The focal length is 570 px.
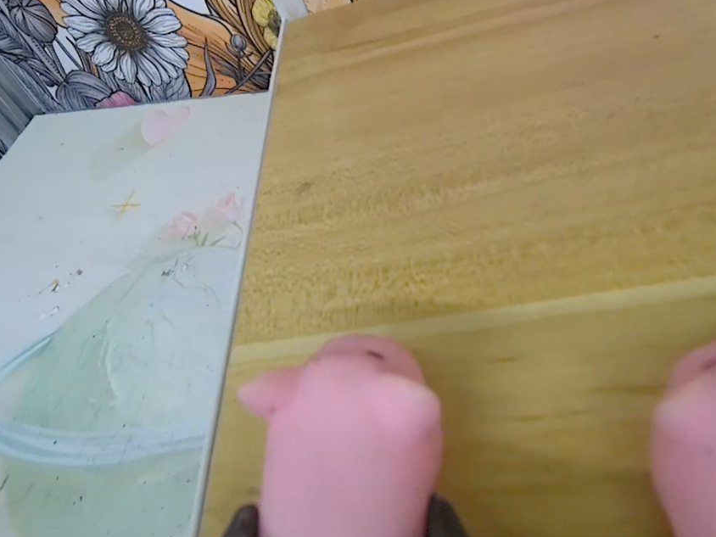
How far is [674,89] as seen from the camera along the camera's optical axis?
144mm

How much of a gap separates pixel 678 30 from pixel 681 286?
0.079m

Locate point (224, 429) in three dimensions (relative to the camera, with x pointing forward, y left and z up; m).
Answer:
(0.128, 0.029, -0.032)

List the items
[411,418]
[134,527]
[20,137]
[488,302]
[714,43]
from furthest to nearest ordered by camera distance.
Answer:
[20,137]
[134,527]
[714,43]
[488,302]
[411,418]

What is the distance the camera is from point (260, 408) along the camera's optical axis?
9.9 cm

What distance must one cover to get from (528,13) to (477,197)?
74 mm

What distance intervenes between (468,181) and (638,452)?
7.0cm

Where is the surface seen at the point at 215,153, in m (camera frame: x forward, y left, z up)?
(0.461, 0.118, 0.089)

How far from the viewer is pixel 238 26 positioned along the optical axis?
480 mm

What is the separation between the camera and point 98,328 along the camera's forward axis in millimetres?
389

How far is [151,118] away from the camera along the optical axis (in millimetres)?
520

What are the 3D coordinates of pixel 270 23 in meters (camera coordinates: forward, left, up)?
(0.471, 0.076, 0.197)

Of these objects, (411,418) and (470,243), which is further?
(470,243)

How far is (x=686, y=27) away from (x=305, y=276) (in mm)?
122

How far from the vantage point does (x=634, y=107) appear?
144mm

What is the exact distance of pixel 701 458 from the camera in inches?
3.11

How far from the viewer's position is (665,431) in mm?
82

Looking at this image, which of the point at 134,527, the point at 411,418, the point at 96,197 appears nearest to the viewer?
the point at 411,418

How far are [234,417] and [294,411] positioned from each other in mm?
40

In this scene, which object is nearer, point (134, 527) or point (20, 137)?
point (134, 527)

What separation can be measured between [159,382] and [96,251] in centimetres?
14.1

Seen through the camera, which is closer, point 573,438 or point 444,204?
point 573,438

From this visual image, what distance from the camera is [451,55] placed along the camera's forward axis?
178mm
